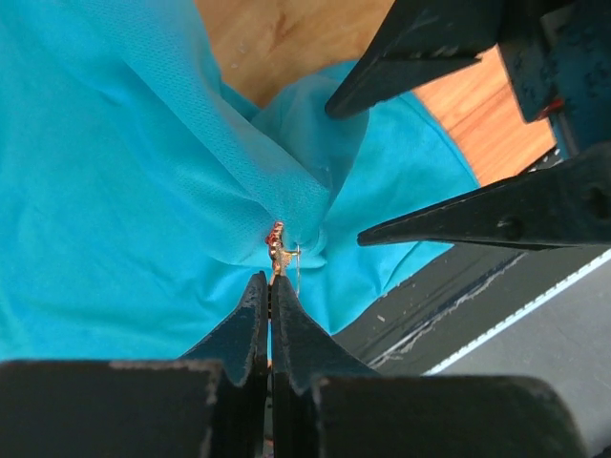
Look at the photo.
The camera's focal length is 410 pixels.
> How far is the point at x=384, y=38 from where the picture was taken? Use centimetres.
16.0
> What's the 3D distance the point at x=384, y=38 to the point at x=120, y=170? Use centimetres.
21.2
> Please compute the straight-line distance between the point at x=317, y=200 and the point at x=315, y=198. Use centimetres.
0.1
> What's the as-the-crow-flies distance from the point at x=202, y=334 to the point at x=1, y=253? Use centimetres.
17.7
> How far does the point at x=202, y=334 lie from the point of view of this shot? Use centimetres.
36.6
> Now determine: the point at x=560, y=360 or the point at x=1, y=253, which is farther from the camera?
point at x=560, y=360
